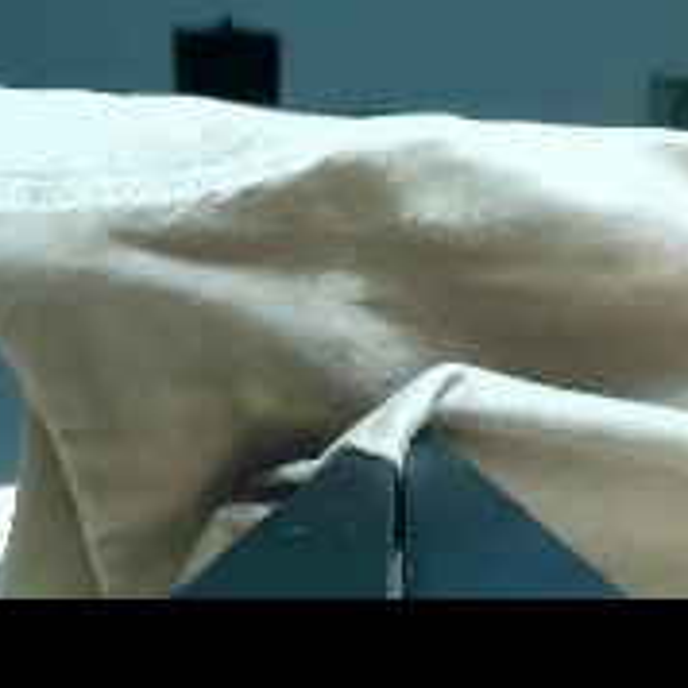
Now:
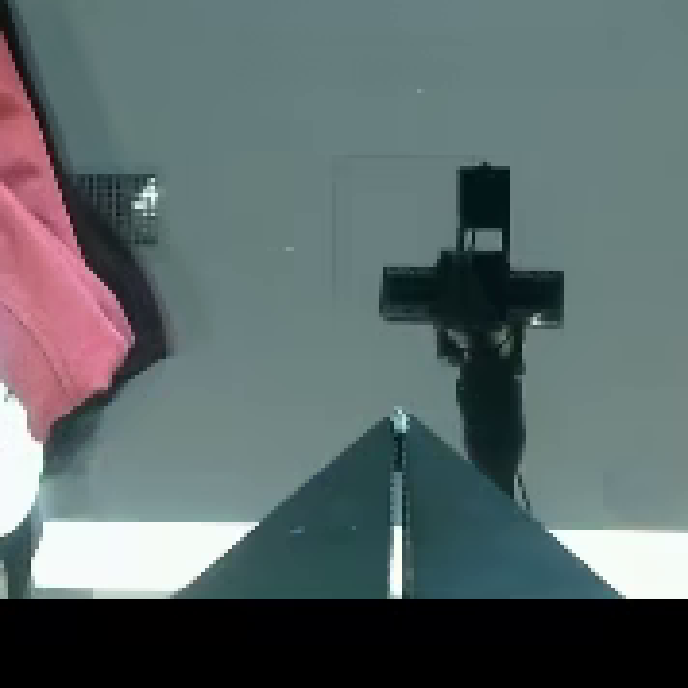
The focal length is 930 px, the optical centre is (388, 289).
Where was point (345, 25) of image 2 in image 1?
out of view
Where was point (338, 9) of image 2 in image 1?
out of view
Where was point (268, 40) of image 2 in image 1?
out of view
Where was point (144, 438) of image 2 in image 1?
out of view
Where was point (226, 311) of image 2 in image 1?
out of view
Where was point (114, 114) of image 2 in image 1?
out of view
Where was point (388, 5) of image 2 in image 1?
out of view
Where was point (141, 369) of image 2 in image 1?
out of view
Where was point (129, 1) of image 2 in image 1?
out of view
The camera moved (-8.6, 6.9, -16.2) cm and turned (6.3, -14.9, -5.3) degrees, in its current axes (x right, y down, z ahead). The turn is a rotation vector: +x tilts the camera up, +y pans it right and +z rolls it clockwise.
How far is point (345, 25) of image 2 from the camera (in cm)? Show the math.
Match in image 1: out of view, so can't triangulate
Estimated depth ≈ 39.4 cm
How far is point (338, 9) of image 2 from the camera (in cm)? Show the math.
Match in image 1: out of view, so can't triangulate
Estimated depth ≈ 39.4 cm
